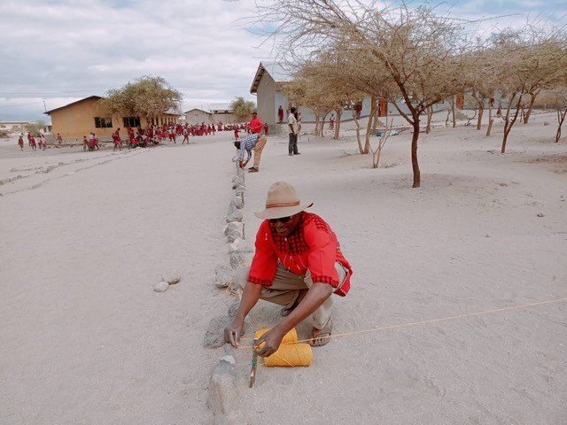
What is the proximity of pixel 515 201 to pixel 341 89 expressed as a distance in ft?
16.0

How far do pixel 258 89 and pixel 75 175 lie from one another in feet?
86.8

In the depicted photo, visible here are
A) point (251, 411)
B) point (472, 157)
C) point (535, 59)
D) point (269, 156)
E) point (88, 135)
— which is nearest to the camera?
point (251, 411)

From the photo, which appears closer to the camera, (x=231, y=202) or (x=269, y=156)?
(x=231, y=202)

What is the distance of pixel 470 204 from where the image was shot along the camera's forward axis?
6.55 metres

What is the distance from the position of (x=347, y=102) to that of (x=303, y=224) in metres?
16.1

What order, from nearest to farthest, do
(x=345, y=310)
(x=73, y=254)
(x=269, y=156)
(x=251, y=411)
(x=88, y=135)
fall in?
(x=251, y=411), (x=345, y=310), (x=73, y=254), (x=269, y=156), (x=88, y=135)

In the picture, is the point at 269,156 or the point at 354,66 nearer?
the point at 354,66

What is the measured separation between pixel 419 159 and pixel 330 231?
10.8m

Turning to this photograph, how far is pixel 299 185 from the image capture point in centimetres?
928

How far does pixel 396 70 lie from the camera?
22.5 ft

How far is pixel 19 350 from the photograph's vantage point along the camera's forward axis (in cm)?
290

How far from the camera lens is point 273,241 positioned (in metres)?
2.62

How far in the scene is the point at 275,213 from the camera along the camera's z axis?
238 centimetres

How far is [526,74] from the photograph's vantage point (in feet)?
32.1

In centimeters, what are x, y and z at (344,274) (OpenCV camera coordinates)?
(43, 43, 270)

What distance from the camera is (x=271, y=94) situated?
103 ft

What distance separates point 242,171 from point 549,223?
24.5 feet

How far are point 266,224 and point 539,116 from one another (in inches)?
1248

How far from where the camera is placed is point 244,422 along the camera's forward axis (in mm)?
2078

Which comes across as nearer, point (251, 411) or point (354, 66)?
point (251, 411)

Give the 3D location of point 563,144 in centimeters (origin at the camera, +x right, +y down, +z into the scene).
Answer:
(1046, -253, 1428)

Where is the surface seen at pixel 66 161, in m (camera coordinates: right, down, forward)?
(-11.30, -2.65, 19.88)
